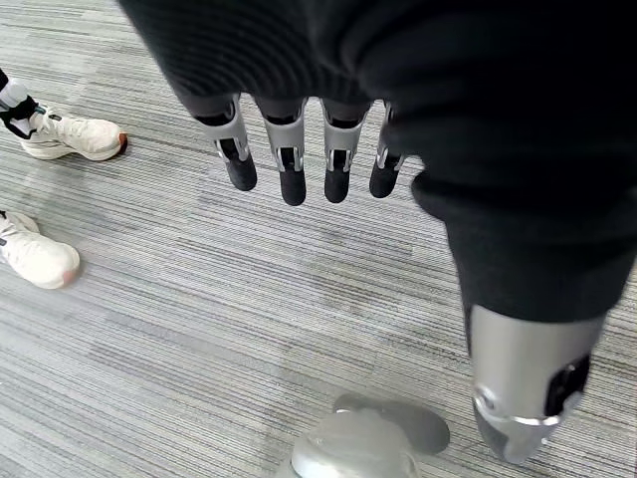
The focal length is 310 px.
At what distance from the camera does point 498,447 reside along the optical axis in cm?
8.1

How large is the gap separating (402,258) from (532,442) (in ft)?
1.65

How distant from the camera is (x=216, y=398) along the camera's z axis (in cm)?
53.5

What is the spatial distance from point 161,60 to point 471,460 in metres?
0.59

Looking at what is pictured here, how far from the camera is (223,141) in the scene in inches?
5.08

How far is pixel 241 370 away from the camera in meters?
0.54

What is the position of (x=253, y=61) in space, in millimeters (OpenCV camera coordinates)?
(-16, -44, 70)

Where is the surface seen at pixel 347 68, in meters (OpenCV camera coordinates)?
(0.004, -0.037, 0.062)

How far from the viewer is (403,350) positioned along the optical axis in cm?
52.3

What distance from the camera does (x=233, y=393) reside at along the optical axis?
1.754 ft

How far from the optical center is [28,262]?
1.981 feet

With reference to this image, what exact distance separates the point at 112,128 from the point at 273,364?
0.63 metres

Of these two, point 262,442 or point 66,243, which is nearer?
point 262,442

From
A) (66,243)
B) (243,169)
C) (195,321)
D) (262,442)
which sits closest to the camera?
(243,169)

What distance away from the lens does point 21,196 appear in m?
0.71

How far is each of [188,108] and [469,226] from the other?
89 millimetres

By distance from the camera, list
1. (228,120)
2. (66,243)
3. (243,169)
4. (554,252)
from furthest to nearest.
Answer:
1. (66,243)
2. (243,169)
3. (228,120)
4. (554,252)

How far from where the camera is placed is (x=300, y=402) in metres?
0.52

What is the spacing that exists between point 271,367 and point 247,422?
0.09 m

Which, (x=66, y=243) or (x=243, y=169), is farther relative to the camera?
(x=66, y=243)

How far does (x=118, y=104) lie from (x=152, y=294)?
19.55 inches

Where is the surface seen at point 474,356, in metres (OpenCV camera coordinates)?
(0.037, 0.025, 0.078)

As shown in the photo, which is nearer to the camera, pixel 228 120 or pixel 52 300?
pixel 228 120
